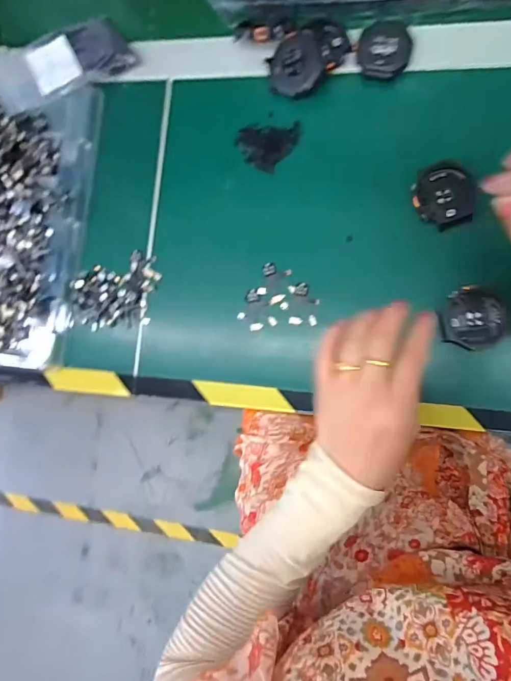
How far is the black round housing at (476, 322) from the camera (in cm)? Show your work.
Edges: (438, 318), (507, 318)
True size ≈ 5.4 cm
Size in pixels = 507 − 438 = 69 px
Focal length ≈ 390 px
Depth = focal length × true size / size in pixels = 390 × 5.4 / 69 = 30.5 cm
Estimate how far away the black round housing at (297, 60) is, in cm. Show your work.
Edges: (297, 31), (297, 99)
True size ≈ 5.9 cm
Size in pixels = 99 − 31 = 68 px
Depth = focal length × true size / size in pixels = 390 × 5.9 / 68 = 33.8 cm
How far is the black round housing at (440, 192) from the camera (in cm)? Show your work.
Edges: (443, 160), (443, 231)
True size ≈ 5.7 cm
Size in pixels = 231 − 160 = 71 px
Depth = focal length × true size / size in pixels = 390 × 5.7 / 71 = 31.3 cm
